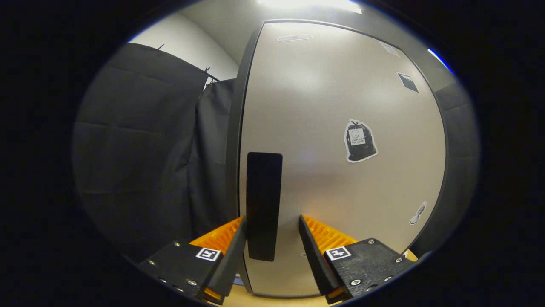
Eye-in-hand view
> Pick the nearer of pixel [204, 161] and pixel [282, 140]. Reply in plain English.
Of pixel [204, 161] and pixel [282, 140], the one in front from the camera's view is pixel [282, 140].
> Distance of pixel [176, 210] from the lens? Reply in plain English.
From the lens, pixel [176, 210] is about 55.4 centimetres away.
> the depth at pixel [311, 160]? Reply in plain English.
The camera sees pixel [311, 160] at a depth of 14.1 centimetres.
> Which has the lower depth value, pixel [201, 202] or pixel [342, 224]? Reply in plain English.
Between pixel [342, 224] and pixel [201, 202], the nearer to the camera turns out to be pixel [342, 224].
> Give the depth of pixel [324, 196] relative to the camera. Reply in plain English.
Looking through the camera, pixel [324, 196] is about 13.7 centimetres away.
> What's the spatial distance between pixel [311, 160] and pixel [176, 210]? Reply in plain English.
Measured point to point, pixel [311, 160] and pixel [176, 210] are 77.5 centimetres apart.
